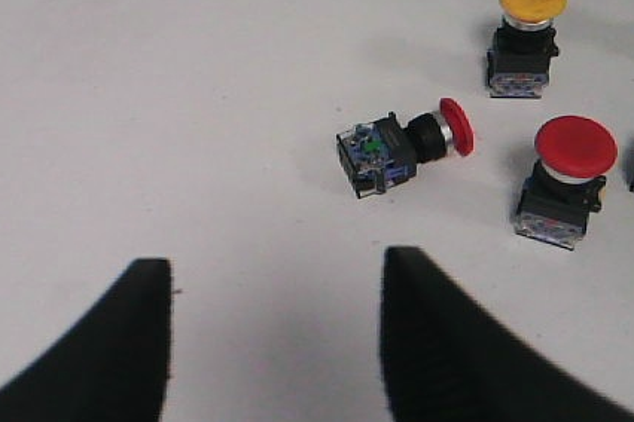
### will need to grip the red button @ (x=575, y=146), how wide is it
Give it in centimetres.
I'd put it at 3.7 cm.

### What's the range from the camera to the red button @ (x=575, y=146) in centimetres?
Around 36.1 cm.

